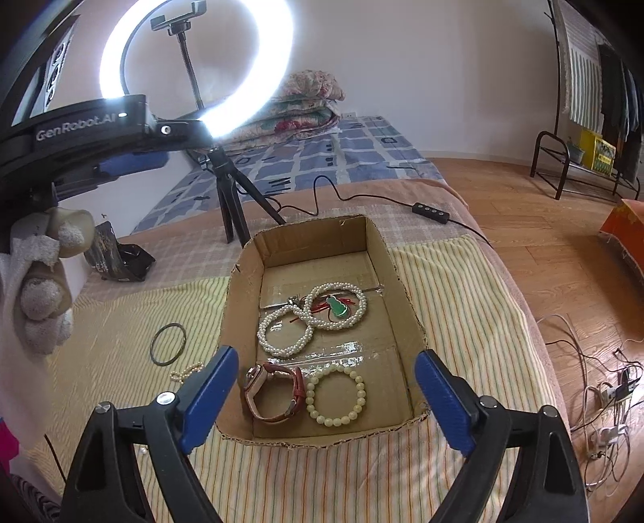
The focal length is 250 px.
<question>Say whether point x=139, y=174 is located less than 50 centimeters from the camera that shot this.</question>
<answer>no</answer>
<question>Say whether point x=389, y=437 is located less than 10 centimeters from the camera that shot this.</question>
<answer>no</answer>
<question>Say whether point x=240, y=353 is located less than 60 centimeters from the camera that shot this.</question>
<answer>yes</answer>
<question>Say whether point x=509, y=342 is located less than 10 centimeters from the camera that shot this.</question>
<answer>no</answer>
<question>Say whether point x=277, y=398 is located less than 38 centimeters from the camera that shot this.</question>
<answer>yes</answer>
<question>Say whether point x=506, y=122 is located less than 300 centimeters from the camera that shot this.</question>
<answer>yes</answer>
